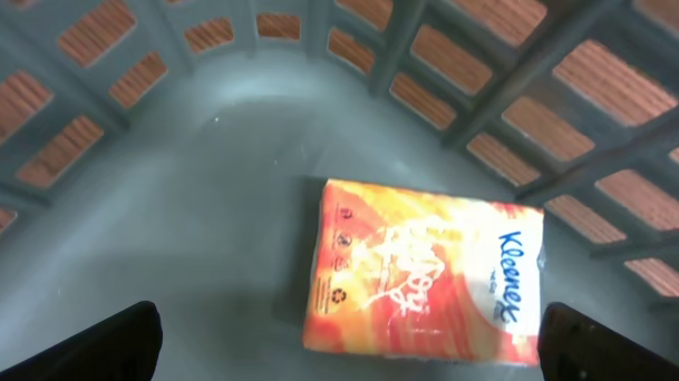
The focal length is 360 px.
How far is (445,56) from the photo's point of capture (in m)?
0.113

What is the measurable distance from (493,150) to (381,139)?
4.5cm

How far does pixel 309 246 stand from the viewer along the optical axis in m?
0.145

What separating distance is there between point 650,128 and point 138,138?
16.5 cm

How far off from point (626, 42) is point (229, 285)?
5.55 inches

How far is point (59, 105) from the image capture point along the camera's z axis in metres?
0.112

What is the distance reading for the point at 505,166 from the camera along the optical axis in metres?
0.133

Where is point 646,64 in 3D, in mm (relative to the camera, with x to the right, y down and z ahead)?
(68, -28, 79)

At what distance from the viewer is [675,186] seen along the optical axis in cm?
9.5

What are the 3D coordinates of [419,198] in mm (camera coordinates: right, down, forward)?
(24, 3, 110)

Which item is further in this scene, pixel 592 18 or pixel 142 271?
pixel 142 271

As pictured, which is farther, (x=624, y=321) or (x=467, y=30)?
(x=624, y=321)

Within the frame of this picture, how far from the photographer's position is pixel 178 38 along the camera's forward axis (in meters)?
0.130

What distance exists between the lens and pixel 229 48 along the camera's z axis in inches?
5.73

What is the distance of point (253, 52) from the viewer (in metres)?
0.150

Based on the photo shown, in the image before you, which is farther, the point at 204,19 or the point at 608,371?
the point at 204,19

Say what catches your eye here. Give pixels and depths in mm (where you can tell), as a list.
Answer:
- dark mesh basket [210, 139]
- orange Kleenex pack [426, 273]: 104 mm
